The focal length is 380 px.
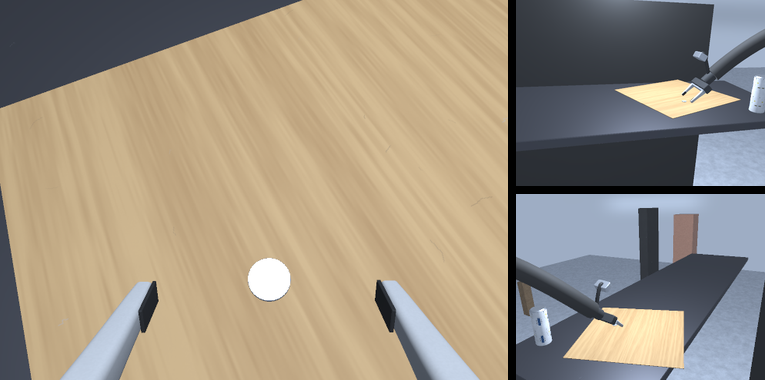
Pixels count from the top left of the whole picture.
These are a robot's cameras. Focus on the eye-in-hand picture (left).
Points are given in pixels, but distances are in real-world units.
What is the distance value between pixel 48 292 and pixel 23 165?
0.074m

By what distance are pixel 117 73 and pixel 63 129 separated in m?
0.047

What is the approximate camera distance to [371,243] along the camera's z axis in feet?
0.565

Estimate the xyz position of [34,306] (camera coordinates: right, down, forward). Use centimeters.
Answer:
(-9.6, 5.1, 16.7)

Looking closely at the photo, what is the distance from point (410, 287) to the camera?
0.533ft

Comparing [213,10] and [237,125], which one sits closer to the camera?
[237,125]

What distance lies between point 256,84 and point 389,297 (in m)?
0.138

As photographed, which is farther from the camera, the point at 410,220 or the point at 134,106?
the point at 134,106

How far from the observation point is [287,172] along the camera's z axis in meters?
0.191

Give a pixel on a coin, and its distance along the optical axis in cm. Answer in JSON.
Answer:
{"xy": [268, 279], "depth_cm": 16.5}

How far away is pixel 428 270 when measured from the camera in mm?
165

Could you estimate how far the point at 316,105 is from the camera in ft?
0.689

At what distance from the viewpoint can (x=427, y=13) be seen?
0.786 feet

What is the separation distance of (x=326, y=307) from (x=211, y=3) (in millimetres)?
211

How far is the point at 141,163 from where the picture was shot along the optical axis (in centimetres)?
19.8

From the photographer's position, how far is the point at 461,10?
0.239m

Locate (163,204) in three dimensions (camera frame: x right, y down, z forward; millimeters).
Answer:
(-45, 7, 187)
